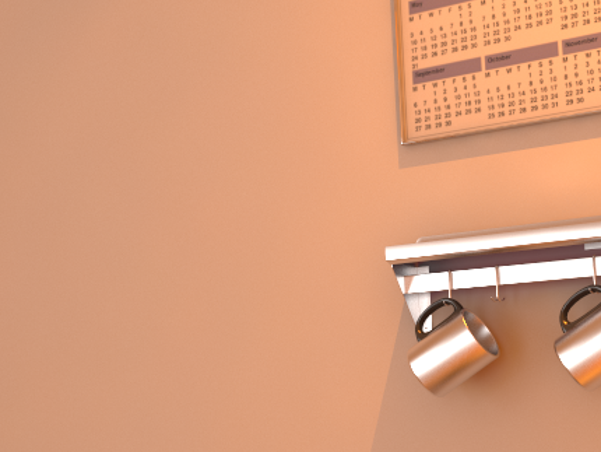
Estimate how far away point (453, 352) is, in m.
1.345
